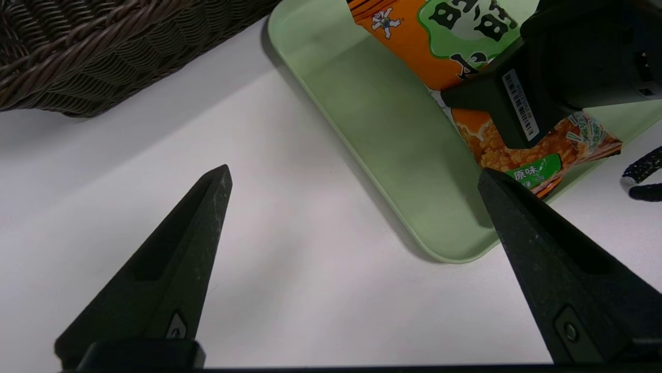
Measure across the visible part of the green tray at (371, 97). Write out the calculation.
True size ≈ 8.4 cm
Edges: (351, 151), (428, 94)
Size in pixels = √((428 − 351)² + (151 − 94)²) = 96 px
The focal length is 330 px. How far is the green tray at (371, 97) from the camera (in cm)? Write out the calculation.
Distance from the camera = focal length × true size / size in pixels = 330 × 8.4 / 96 = 28.9 cm
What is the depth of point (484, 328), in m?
0.24
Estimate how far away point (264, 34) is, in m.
0.30
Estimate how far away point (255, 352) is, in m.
0.24
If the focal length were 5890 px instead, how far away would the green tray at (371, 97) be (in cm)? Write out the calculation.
Distance from the camera = focal length × true size / size in pixels = 5890 × 8.4 / 96 = 515.4 cm
